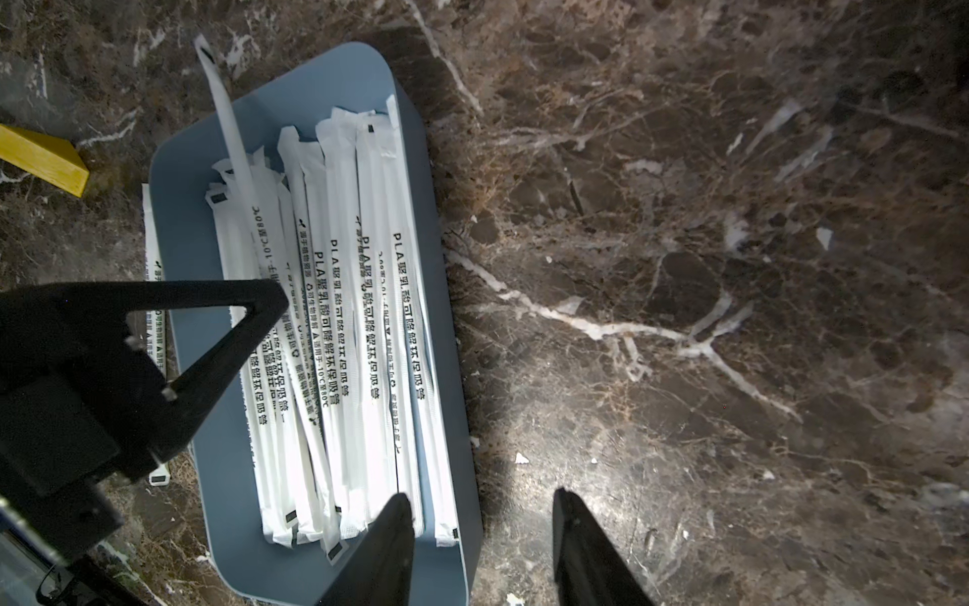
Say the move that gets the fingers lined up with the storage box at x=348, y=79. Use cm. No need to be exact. 7 centimetres left and 11 centimetres up
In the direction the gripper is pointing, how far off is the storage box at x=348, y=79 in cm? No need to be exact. 14 centimetres
